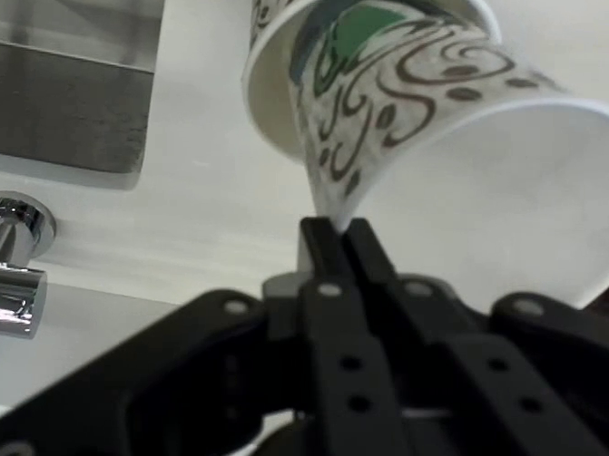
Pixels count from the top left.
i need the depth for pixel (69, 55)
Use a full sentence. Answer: In this image, the depth of pixel (69, 55) is roughly 20.6 inches.
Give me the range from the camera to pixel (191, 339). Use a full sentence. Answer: Seen from the camera, pixel (191, 339) lies at a depth of 4.3 inches.
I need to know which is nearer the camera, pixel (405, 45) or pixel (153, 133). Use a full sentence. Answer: Looking at pixel (405, 45) and pixel (153, 133), what sits nearer the lens is pixel (405, 45).
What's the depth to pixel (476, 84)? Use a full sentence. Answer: Relative to the camera, pixel (476, 84) sits at a depth of 6.2 inches.
